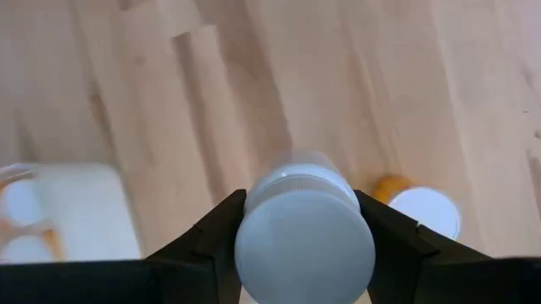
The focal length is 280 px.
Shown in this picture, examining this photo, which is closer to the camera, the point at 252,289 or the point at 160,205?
the point at 252,289

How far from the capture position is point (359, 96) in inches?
9.14

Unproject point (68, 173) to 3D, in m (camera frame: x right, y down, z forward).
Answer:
(-0.173, 0.019, 0.237)

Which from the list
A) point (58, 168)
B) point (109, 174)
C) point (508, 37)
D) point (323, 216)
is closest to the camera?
point (323, 216)

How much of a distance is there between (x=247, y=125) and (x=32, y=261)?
0.694 ft

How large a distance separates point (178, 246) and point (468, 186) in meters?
0.240

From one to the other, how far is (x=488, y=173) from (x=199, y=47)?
0.268 meters

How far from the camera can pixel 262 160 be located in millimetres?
252

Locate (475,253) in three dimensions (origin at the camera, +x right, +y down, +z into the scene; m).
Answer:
(0.046, 0.023, 0.060)

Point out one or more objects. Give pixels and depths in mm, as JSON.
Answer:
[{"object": "orange-bodied bottle", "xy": [423, 209], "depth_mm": 166}]

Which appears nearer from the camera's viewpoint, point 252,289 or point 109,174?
point 252,289

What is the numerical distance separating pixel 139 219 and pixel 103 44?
0.178m

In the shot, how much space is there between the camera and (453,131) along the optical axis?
22.0 centimetres

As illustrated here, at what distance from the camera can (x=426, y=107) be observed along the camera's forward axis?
0.223 meters

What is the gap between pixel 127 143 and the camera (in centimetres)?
27.8

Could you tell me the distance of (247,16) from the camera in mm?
246

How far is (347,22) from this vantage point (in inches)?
9.06

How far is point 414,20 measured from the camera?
220mm
